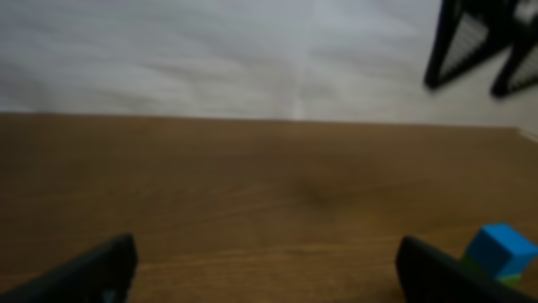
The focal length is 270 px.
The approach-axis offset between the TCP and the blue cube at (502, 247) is 129 mm.
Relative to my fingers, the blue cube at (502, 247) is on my right.
